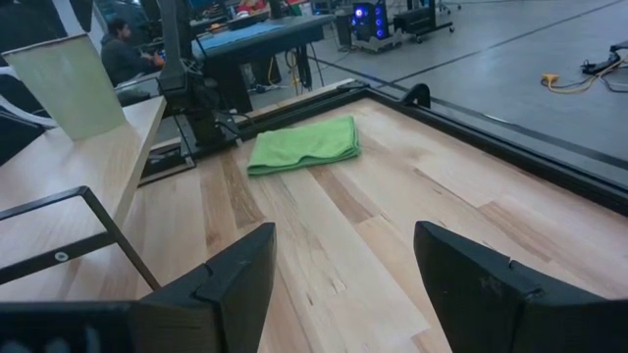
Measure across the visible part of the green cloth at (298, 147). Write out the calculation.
Actual size ≈ 19.1 cm
Endpoints: (250, 157), (357, 135)
Apparent size = √((357 − 250)² + (157 − 135)²) = 109 px
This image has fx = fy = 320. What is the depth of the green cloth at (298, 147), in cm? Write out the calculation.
Distance = focal length × actual size ÷ apparent size = 320 × 19.1 ÷ 109 = 56.1 cm
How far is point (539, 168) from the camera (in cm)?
38.1
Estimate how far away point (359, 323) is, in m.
0.278
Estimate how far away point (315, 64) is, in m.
4.488
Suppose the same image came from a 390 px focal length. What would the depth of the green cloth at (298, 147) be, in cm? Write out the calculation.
Distance = focal length × actual size ÷ apparent size = 390 × 19.1 ÷ 109 = 68.3 cm
